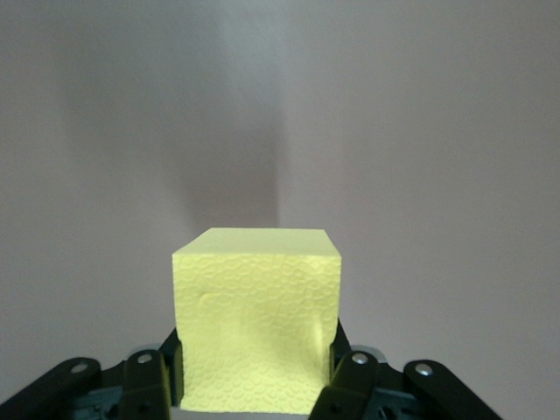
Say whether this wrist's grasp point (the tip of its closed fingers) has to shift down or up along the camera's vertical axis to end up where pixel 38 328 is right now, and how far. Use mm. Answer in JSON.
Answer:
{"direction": "down", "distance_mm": 22}

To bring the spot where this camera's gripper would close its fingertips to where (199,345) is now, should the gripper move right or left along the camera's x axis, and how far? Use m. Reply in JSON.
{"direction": "left", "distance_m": 0.021}

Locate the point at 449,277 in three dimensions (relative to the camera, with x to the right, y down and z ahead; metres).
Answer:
(0.142, 0.055, 0.287)

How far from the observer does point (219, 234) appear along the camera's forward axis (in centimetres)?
17.7

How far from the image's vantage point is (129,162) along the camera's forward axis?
0.790 ft

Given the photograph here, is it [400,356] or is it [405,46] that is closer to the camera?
[405,46]

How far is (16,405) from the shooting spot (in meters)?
0.090

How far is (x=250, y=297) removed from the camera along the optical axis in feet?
0.410

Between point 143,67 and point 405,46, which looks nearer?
point 143,67

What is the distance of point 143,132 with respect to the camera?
0.240 metres

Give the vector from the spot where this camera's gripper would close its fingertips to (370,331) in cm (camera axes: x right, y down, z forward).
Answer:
(8.4, 3.6, 11.9)

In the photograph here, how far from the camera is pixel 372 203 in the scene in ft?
0.883

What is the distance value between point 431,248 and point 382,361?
0.608 feet

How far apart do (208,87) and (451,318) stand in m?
0.274

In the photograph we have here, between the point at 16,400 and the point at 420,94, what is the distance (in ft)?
0.944

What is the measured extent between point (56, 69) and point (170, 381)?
8.74 inches

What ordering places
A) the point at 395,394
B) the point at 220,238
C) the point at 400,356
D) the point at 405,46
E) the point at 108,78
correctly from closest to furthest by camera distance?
1. the point at 395,394
2. the point at 220,238
3. the point at 108,78
4. the point at 405,46
5. the point at 400,356

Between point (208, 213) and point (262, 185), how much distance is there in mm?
45

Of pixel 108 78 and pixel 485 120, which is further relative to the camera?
pixel 485 120

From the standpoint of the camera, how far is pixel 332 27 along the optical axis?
0.248 metres

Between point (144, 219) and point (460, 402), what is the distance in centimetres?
22.1

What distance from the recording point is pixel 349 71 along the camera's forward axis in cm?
25.4

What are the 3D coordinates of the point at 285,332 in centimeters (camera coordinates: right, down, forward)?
(0.1, 4.4, 12.6)

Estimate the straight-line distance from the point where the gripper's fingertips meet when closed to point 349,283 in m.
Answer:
0.128

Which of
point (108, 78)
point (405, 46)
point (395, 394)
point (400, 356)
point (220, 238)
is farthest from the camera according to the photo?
point (400, 356)

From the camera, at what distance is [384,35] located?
254 millimetres

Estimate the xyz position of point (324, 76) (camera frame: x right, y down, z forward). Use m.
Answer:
(0.031, -0.102, 0.252)
